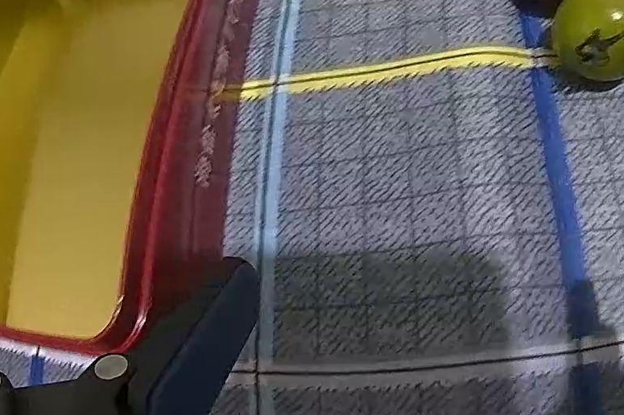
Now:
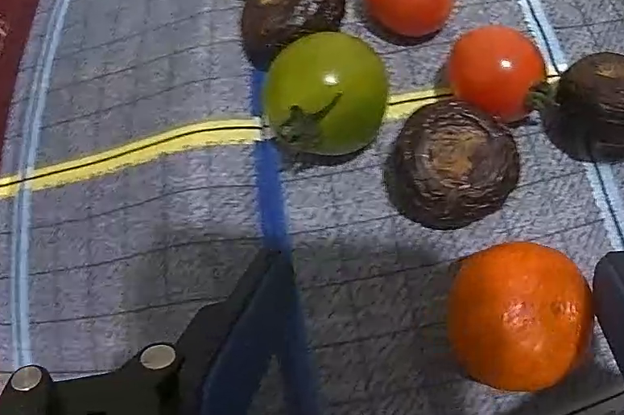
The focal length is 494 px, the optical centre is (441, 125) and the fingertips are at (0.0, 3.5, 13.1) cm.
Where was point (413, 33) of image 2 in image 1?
out of view
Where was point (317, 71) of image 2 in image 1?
[605, 9]
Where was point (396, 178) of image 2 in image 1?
out of view
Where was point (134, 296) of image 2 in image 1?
[421, 182]
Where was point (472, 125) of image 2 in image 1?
out of view
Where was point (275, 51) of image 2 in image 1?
out of view
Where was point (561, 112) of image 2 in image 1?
out of view
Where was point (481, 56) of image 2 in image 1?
out of view
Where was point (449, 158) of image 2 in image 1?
out of view
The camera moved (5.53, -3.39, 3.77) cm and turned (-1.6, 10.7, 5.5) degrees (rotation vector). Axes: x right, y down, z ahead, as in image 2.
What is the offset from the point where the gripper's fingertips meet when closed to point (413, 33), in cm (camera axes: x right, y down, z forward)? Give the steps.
Same point in image 1: out of view, so can't triangulate
Depth ≈ 16.5 cm
Right of the camera = (x - centre x) · depth / focal length = (413 - 441) · 16.5 / 494 = -0.9 cm
Down from the camera = (y - centre y) · depth / focal length = (33 - 125) · 16.5 / 494 = -3.1 cm
From the fingertips = (right, down, depth) - fingertips = (-0.9, -3.1, 16.5) - (0.0, 3.5, 13.1) = (-0.9, -6.6, 3.4) cm
Between the fingers? no
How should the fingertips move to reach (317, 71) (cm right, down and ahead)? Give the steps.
Same point in image 1: (605, 9)
Lens distortion: too large to triangulate
Depth ≈ 12.6 cm
Right of the camera = (x - centre x) · depth / focal length = (317 - 441) · 12.6 / 494 = -3.2 cm
Down from the camera = (y - centre y) · depth / focal length = (71 - 125) · 12.6 / 494 = -1.4 cm
From the fingertips = (right, down, depth) - fingertips = (-3.2, -1.4, 12.6) - (0.0, 3.5, 13.1) = (-3.2, -4.9, -0.5) cm
Between the fingers? no
